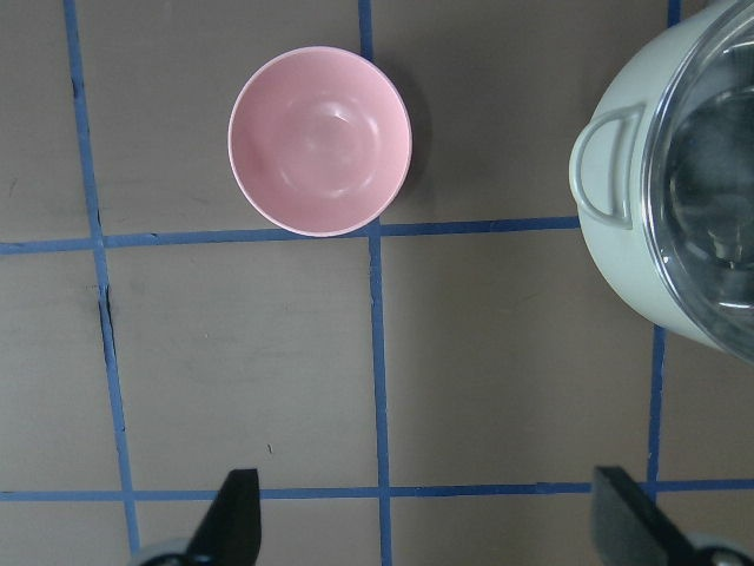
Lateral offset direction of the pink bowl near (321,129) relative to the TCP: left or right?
Left
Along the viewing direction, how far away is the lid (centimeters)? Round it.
Approx. 41 cm
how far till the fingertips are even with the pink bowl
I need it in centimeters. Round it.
Approx. 30 cm
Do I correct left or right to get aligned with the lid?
Right
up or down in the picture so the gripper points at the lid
Up
